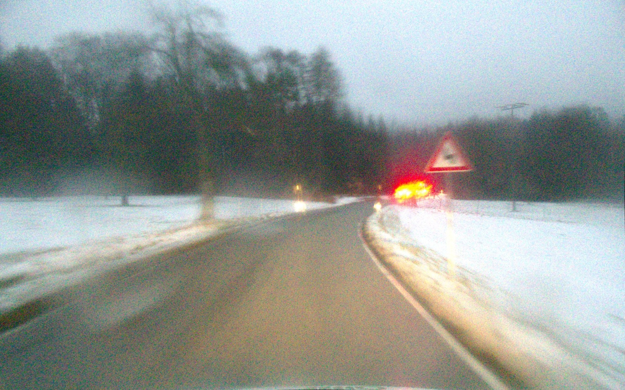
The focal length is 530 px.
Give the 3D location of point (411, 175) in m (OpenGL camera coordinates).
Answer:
(1.81, 0.31, -10.08)

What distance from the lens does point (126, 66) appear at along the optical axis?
92.0 feet

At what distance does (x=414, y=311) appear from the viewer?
23.4 ft

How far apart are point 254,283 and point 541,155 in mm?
5615

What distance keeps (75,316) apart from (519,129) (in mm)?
7954

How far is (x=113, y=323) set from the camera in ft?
21.3

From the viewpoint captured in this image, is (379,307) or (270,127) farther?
(270,127)

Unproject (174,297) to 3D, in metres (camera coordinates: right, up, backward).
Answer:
(-2.21, -1.57, -8.14)

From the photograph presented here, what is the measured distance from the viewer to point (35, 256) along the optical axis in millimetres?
11797

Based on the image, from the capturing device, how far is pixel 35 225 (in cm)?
2315

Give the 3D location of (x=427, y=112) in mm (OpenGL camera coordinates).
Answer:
(2091, 1441, -10035)

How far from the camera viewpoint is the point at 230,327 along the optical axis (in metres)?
6.11

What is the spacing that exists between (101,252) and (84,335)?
890cm

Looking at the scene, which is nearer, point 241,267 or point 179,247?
point 241,267

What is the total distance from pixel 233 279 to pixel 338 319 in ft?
11.8

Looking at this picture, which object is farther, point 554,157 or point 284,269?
point 284,269

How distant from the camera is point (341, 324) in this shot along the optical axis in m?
6.45

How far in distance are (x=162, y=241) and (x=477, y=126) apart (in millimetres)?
12853

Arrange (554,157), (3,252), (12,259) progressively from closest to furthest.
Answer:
(554,157) < (12,259) < (3,252)

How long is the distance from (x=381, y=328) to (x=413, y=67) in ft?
17.6

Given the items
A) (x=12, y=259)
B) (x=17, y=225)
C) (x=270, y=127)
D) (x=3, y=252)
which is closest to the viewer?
(x=12, y=259)

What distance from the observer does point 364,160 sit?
10.2 m

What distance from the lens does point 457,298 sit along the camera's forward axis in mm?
8003
